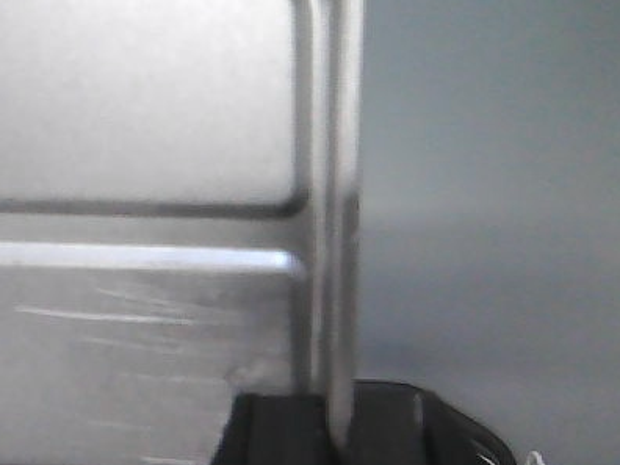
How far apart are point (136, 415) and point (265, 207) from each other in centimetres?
4.4

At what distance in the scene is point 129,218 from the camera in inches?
4.82

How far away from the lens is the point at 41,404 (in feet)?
0.43

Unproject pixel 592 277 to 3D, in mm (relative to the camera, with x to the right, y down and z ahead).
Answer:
(342, 55, 931)

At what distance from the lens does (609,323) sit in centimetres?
93.5

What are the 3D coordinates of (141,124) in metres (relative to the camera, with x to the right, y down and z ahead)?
(-0.026, -0.016, 0.118)

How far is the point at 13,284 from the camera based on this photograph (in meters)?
0.13

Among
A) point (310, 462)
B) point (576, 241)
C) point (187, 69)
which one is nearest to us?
point (310, 462)

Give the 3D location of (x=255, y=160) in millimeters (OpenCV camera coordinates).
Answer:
(-8, -11, 119)

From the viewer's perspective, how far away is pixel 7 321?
127mm

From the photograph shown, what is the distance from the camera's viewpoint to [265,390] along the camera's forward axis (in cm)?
13.0

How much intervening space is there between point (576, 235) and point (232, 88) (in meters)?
0.88

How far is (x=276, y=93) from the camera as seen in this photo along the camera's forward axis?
0.12m

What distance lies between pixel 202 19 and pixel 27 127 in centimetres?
3.2

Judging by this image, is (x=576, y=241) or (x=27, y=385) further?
(x=576, y=241)

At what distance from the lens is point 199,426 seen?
135mm

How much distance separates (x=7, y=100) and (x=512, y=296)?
34.47 inches

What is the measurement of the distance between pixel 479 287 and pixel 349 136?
85.7 centimetres

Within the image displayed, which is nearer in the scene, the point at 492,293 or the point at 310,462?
the point at 310,462

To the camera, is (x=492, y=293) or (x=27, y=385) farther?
(x=492, y=293)

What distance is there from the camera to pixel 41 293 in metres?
0.13

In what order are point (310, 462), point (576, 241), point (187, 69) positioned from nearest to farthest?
1. point (310, 462)
2. point (187, 69)
3. point (576, 241)

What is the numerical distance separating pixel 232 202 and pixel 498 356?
0.88 metres
